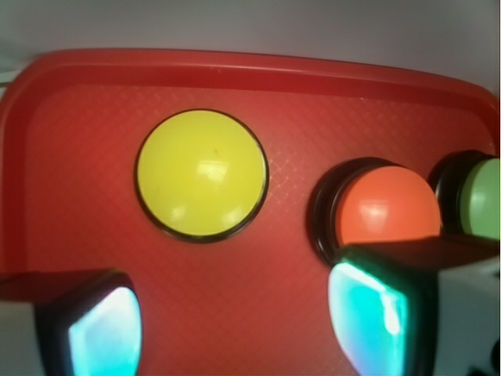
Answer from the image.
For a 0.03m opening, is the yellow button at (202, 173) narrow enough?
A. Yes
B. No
B
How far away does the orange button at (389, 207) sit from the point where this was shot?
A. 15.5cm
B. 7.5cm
A
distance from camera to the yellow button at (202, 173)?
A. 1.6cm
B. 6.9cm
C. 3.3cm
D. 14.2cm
D
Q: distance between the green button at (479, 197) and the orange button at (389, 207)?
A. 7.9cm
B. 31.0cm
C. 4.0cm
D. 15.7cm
A
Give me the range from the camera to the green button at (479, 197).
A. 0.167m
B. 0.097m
A
